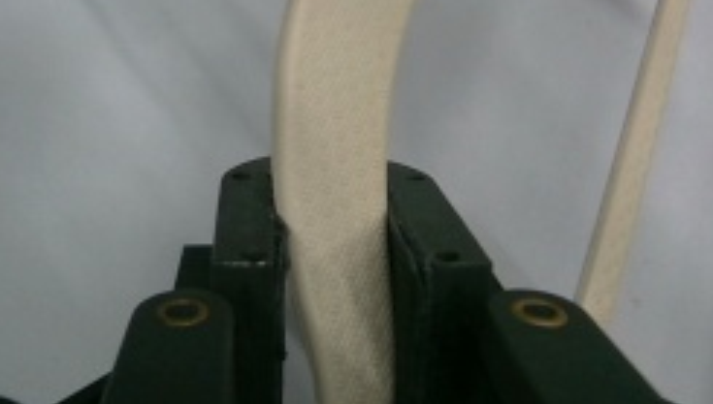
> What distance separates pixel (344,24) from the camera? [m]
Approximately 0.081 meters
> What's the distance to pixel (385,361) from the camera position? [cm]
Approximately 8.5 centimeters
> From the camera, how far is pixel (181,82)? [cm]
Approximately 12.6 centimeters
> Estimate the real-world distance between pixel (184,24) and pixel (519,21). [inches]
Approximately 3.1 inches
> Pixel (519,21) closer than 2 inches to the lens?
No
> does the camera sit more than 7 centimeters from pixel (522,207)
Yes
